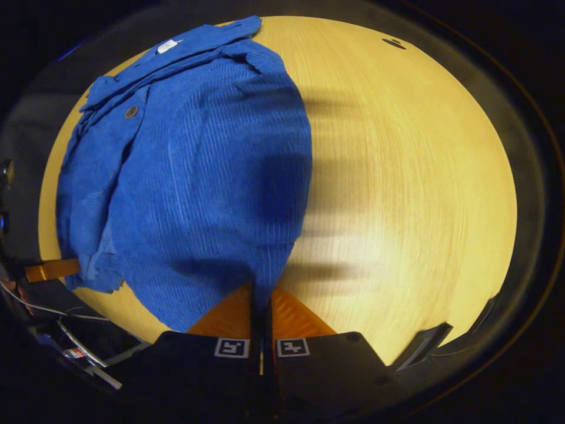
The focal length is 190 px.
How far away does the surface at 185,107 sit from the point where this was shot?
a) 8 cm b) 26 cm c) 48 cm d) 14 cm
d) 14 cm
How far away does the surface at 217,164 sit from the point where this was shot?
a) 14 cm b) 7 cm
a) 14 cm
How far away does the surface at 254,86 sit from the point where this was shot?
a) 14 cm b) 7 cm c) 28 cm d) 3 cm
a) 14 cm
